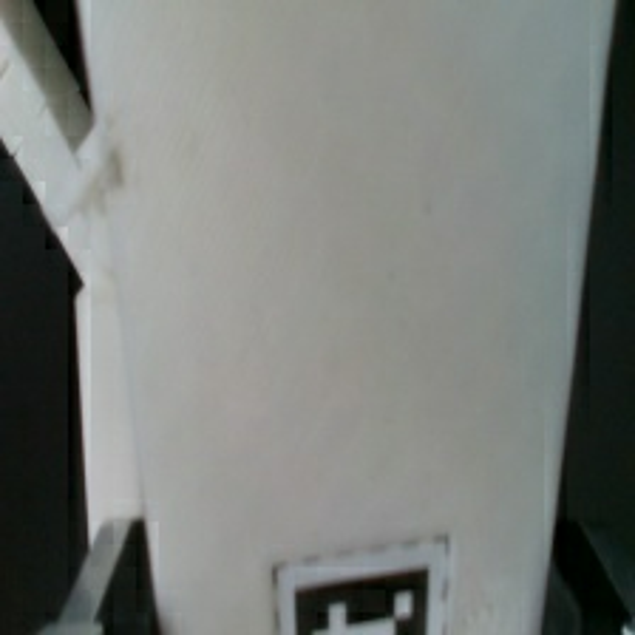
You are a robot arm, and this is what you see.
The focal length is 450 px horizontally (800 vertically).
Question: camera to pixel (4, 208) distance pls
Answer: Approximately 194 millimetres.

